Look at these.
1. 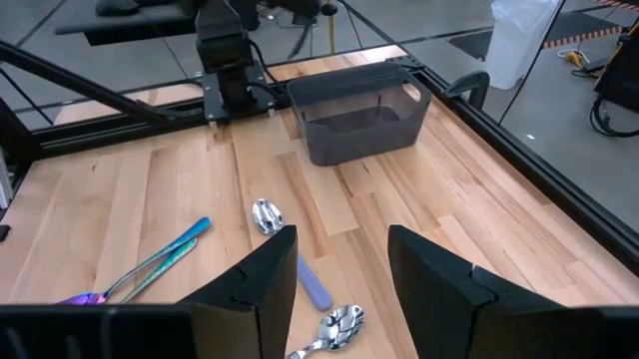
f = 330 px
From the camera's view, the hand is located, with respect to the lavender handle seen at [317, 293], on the right.
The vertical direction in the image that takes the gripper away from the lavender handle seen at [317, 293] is up.
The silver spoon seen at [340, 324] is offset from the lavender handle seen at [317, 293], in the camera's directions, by 2cm to the right, 2cm down and 4cm back.
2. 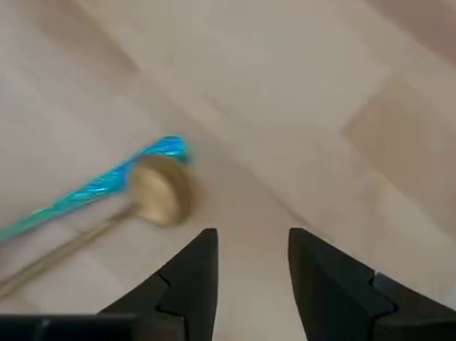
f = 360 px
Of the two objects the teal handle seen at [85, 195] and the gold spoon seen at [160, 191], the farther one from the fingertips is the teal handle.
